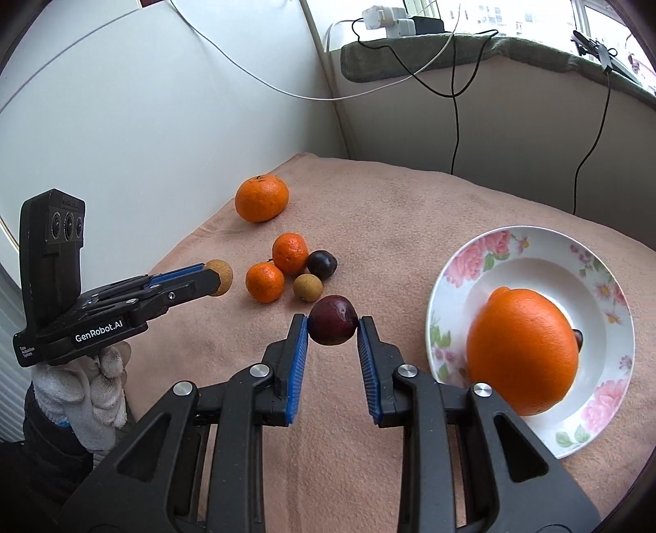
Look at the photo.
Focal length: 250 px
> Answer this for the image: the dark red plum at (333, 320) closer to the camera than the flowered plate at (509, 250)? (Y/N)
Y
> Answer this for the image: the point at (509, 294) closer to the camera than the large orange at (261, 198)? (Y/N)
Y
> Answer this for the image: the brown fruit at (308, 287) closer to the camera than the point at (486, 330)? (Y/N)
N
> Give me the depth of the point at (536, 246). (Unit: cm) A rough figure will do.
The depth is 16 cm.
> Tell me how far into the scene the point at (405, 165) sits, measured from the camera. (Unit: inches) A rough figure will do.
It's 19 in away.
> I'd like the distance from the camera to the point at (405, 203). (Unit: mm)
272 mm.
